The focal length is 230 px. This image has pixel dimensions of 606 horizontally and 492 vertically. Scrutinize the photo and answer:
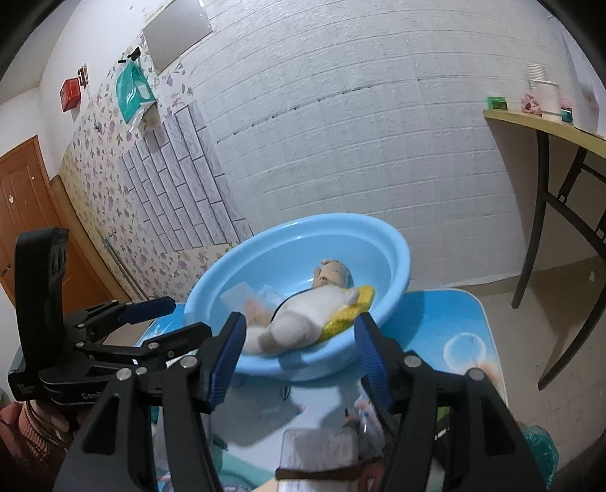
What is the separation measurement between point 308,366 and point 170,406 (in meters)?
0.107

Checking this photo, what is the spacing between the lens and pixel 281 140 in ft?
2.153

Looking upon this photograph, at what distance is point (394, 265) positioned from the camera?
21.3 cm

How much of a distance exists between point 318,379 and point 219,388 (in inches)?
6.91

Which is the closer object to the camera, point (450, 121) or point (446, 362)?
point (446, 362)

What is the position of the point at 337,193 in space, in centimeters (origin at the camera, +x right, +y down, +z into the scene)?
(11.7, -19.5, 71.7)

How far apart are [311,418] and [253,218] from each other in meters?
0.756

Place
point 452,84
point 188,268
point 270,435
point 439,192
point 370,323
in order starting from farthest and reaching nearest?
point 188,268 → point 439,192 → point 452,84 → point 270,435 → point 370,323

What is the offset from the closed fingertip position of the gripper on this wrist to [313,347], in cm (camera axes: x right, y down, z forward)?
(0.8, 2.5, 1.7)

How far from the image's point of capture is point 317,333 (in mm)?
143

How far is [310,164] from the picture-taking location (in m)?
0.683

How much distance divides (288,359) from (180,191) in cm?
94.3

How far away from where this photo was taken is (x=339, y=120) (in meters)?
0.579

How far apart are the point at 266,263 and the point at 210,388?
28.9 centimetres

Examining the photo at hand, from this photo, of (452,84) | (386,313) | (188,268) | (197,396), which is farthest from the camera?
(188,268)

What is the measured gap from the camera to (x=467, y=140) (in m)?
0.488

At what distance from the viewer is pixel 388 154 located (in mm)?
600

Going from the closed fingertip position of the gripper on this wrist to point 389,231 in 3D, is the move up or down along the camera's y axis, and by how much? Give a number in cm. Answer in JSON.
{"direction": "up", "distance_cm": 6.3}

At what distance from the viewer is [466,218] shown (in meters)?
0.625

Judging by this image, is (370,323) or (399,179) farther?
(399,179)

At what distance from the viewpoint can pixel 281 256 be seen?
13.97 inches

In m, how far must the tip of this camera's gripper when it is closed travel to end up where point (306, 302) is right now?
0.048

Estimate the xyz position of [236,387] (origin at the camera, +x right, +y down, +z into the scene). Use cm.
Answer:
(-7.5, 15.7, 23.6)

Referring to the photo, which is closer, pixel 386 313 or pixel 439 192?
pixel 386 313

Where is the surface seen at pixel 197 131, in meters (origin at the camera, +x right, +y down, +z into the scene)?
(-0.373, -0.446, 0.692)

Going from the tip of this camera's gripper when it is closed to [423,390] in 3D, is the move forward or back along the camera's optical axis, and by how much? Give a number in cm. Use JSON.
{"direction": "back", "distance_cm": 7.2}

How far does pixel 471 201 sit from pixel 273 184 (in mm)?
667
